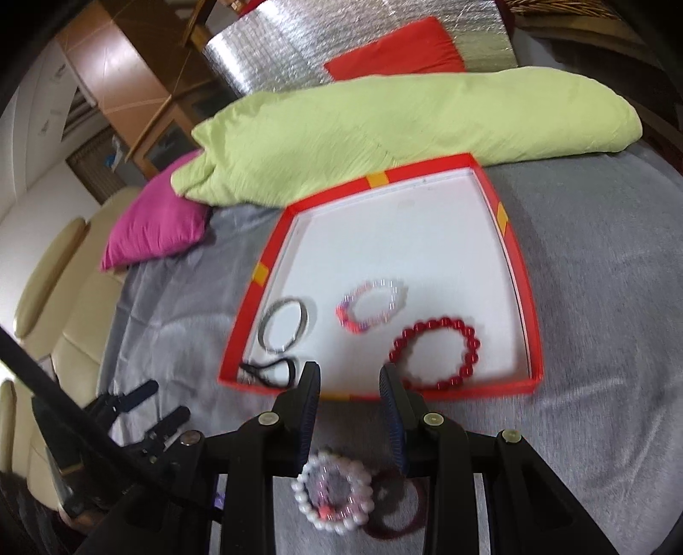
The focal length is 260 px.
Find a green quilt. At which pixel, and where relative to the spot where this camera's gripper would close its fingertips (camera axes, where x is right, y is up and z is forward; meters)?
(384, 124), offset (0.051, 0.273, 0.162)

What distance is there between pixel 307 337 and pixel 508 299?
0.571 feet

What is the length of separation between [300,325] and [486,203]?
226 mm

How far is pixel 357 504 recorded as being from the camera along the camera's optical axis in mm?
124

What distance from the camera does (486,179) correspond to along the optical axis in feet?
0.695

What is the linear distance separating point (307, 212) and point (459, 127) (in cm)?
24.6

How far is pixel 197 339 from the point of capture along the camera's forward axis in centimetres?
33.6

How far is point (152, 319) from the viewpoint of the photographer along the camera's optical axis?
518mm

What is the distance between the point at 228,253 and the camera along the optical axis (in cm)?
46.9

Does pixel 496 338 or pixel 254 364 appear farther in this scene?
pixel 254 364

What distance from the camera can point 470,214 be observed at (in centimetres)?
23.1

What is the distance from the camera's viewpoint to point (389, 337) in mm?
198

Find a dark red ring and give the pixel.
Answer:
(396, 508)

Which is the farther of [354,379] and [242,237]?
[242,237]

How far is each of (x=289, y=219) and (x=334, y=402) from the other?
0.899ft

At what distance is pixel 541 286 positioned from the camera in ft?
0.533

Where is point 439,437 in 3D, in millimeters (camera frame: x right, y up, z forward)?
(29, -43, 70)

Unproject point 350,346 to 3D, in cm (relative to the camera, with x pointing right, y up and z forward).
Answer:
(0.4, -3.6, 21.1)

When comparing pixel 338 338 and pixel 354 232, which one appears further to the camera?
pixel 354 232
